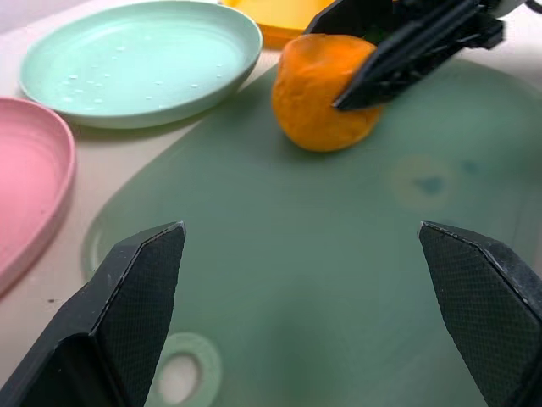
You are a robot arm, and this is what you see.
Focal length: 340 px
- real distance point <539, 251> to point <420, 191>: 0.062 meters.
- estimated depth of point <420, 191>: 0.187 meters.
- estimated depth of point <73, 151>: 0.196 meters.
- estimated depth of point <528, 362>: 0.059 meters.
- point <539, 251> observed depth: 0.160 meters.
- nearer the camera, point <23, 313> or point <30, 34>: Point <23, 313>.
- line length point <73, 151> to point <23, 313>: 0.092 meters.
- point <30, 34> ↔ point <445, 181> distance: 0.435 meters.
